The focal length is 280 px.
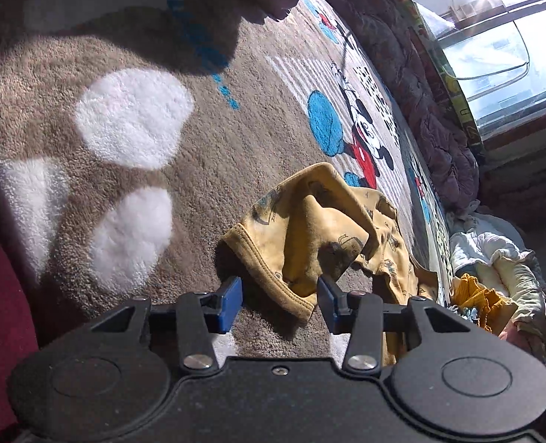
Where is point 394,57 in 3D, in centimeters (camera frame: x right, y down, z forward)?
(61.1, -82.8, 112.8)

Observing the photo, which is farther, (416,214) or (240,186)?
(416,214)

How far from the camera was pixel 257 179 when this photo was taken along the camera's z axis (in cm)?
18.8

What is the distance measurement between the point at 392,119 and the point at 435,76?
894 mm

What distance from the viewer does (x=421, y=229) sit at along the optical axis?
23.62 inches

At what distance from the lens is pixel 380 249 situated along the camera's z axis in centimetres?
29.5

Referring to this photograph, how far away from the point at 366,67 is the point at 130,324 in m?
1.059

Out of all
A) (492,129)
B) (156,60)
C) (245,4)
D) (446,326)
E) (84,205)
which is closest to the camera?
(446,326)

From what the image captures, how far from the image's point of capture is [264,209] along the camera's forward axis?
17.2 cm

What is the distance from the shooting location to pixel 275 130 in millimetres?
223

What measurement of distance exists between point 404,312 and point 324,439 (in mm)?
66

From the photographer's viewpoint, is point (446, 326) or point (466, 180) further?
point (466, 180)

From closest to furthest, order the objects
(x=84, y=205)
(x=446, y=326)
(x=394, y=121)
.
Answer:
(x=446, y=326)
(x=84, y=205)
(x=394, y=121)

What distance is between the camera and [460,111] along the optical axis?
4.388ft

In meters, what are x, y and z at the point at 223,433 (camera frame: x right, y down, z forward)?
(-0.009, 0.039, 0.040)

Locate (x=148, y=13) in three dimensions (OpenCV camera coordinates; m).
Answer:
(-0.091, -0.149, 0.142)

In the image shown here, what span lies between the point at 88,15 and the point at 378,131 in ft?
1.829

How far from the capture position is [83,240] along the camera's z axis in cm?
9.3

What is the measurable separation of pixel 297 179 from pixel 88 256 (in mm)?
140

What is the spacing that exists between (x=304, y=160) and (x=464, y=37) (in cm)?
178.9

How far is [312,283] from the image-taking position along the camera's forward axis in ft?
0.548

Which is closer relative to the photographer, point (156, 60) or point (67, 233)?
point (67, 233)

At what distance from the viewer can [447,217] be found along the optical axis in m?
1.272
